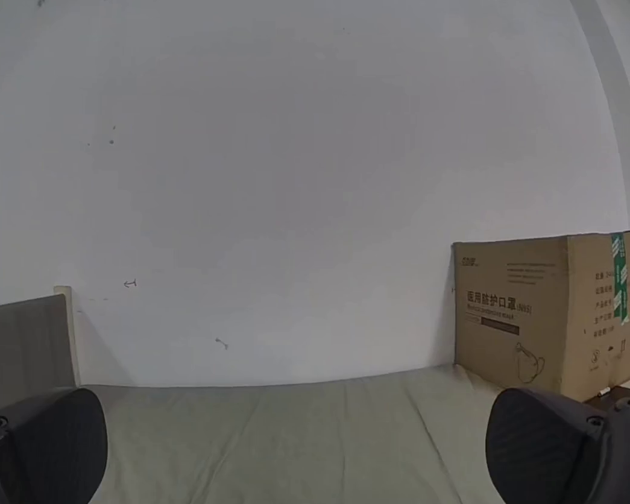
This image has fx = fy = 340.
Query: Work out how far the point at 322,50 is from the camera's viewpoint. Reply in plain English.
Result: Around 126.0 cm.
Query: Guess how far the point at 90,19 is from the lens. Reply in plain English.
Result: Somewhere near 109.6 cm.
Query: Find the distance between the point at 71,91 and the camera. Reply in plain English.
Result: 109.0 cm from the camera.
